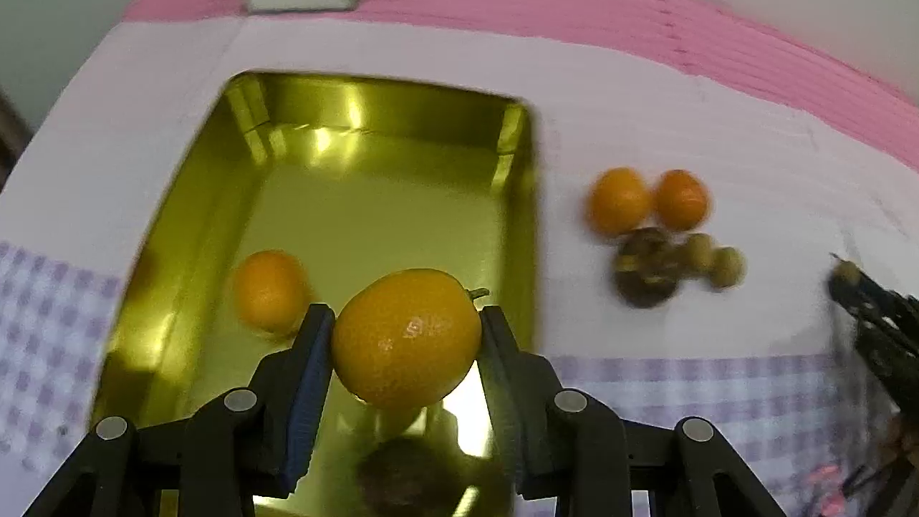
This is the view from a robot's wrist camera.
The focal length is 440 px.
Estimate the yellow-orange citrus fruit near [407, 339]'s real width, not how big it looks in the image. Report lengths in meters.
Somewhere near 0.036 m.
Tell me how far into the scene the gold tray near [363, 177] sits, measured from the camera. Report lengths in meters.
Roughly 0.255 m from the viewpoint.
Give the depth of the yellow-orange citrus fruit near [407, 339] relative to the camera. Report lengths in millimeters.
97 mm, roughly.
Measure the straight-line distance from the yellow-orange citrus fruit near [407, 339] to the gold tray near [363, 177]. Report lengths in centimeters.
~16.6 cm
